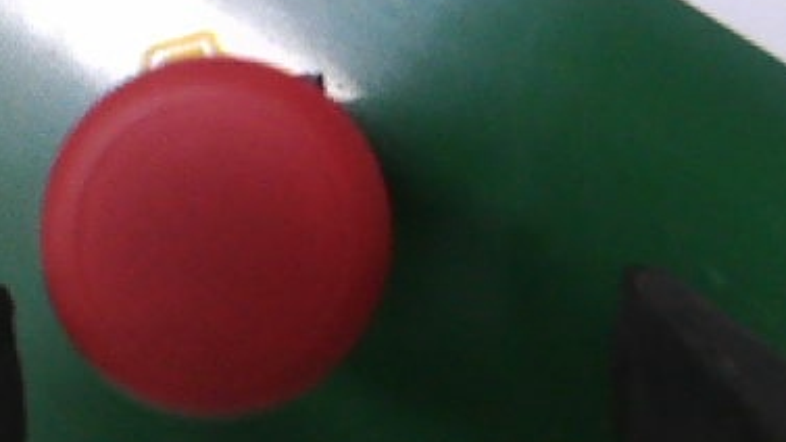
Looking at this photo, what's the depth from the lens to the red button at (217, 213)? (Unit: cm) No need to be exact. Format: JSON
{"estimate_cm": 11}
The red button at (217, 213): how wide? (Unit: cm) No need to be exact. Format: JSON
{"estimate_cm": 4}
